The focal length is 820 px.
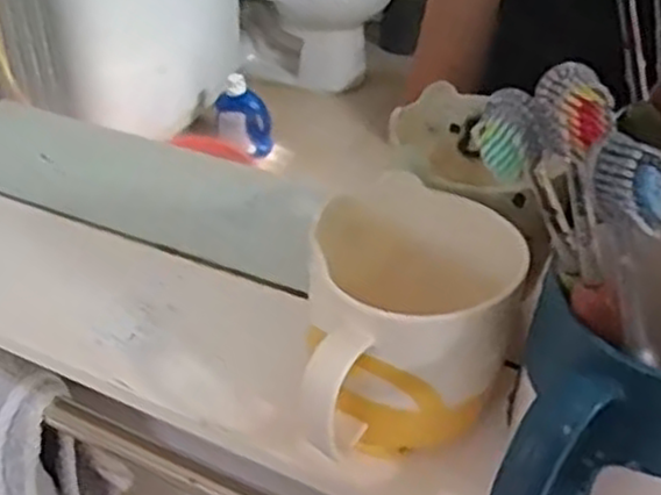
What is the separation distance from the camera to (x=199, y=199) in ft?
1.589

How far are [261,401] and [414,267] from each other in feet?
0.294

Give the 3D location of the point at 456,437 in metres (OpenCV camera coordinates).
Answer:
(0.050, 0.078, 0.351)

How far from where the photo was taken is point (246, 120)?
8.315 ft

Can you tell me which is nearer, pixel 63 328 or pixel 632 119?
pixel 632 119

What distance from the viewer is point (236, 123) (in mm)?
2542

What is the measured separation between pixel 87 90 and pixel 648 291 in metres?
2.188

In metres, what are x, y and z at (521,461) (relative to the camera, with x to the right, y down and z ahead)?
(0.059, 0.069, 0.278)

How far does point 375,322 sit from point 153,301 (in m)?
0.156

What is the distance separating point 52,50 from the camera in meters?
2.237

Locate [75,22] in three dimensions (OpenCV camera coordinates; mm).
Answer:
(-721, -639, 2249)

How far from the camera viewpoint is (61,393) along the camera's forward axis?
459 mm

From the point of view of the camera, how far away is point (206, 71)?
263.3 cm

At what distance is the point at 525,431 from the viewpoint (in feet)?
0.915

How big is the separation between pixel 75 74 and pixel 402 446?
2154 millimetres

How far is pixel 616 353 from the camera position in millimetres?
266

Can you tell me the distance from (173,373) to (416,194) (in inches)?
5.53

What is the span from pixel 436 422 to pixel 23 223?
0.266 m

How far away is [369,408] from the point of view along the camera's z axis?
13.29 inches
